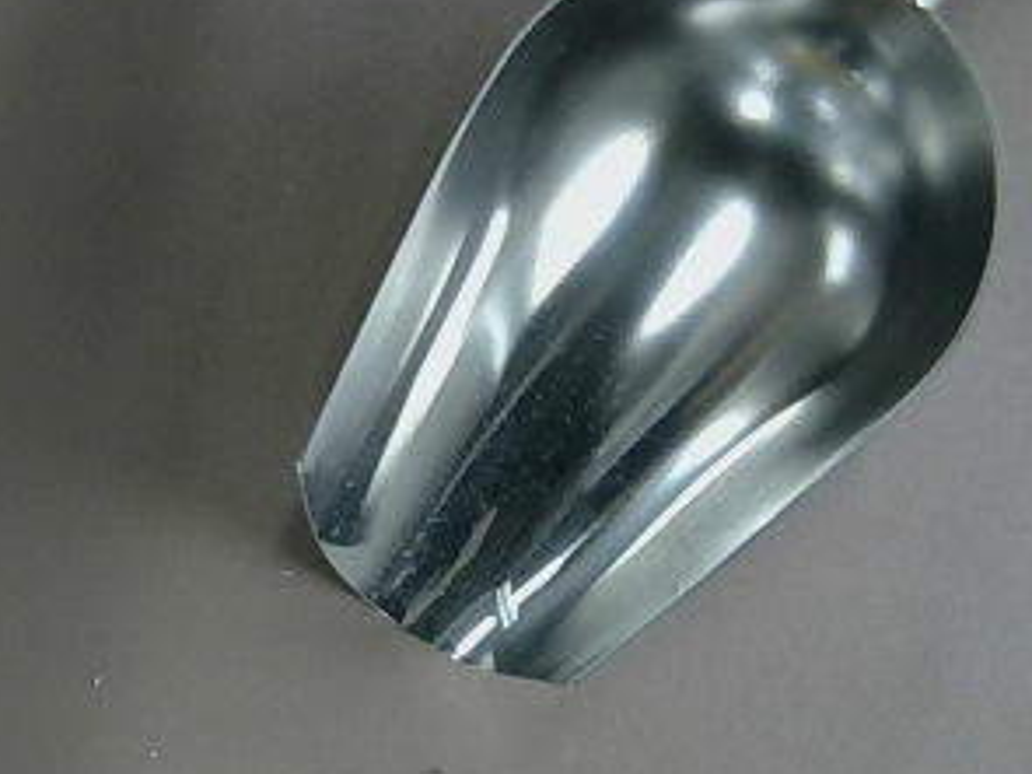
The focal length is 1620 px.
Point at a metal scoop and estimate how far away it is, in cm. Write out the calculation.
Location: (694, 250)
Endpoints: (536, 20), (987, 246)
Apparent size = √((987 - 536)² + (246 - 20)²) = 504 px
Physical size ≈ 9.1 cm
Distance = focal length × physical size / apparent size = 1620 × 9.1 / 504 = 29.2 cm
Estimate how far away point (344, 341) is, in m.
0.328
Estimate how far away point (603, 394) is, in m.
0.308
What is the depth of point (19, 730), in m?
0.325
